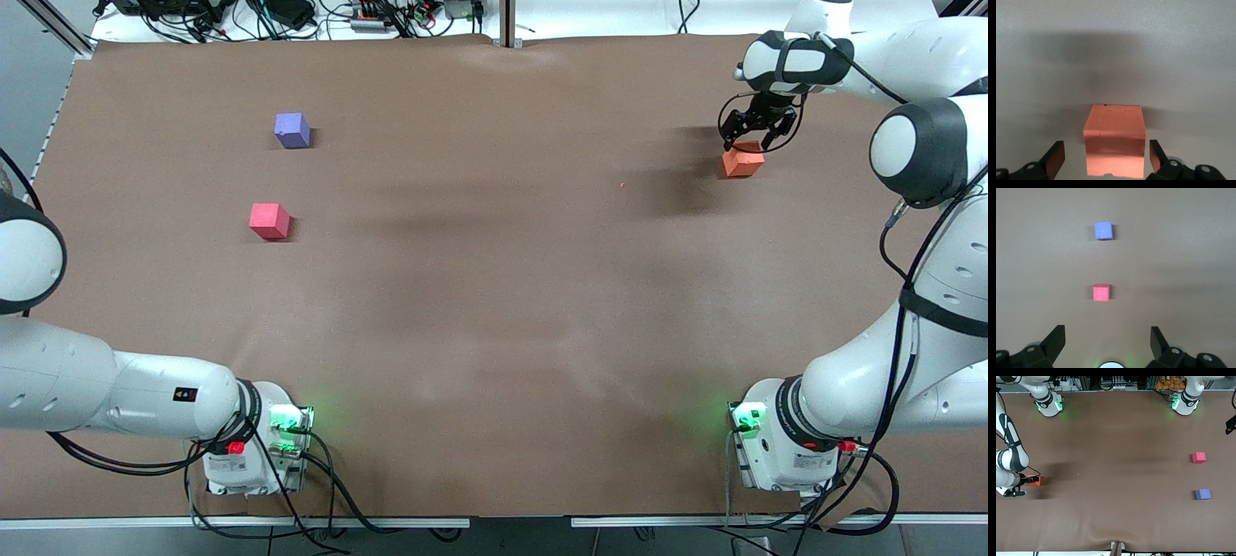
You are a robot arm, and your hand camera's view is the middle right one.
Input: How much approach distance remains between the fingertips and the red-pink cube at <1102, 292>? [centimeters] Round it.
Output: Approximately 43 centimetres.
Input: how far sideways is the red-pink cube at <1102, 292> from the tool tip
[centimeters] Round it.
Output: Left by 5 centimetres.
